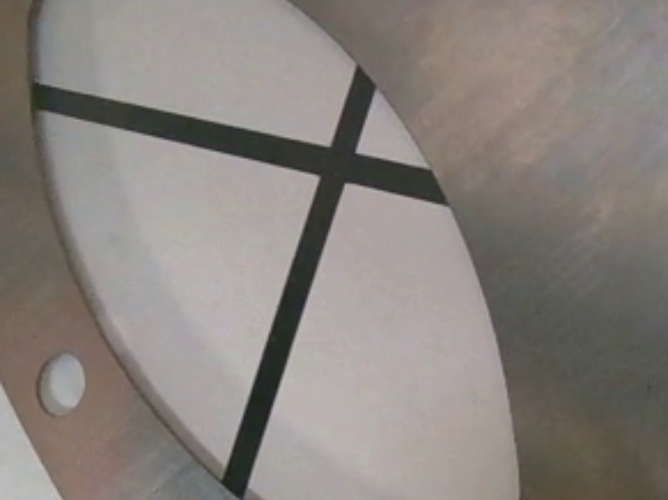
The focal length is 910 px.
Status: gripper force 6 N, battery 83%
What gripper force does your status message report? 6 N
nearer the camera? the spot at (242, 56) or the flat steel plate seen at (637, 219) flat steel plate seen at (637, 219)
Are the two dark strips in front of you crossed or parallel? They are crossed.
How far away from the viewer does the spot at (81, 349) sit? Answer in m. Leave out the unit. 0.136
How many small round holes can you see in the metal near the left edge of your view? There is one small round hole.
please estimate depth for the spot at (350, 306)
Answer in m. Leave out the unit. 0.116
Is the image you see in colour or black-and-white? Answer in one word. Colour
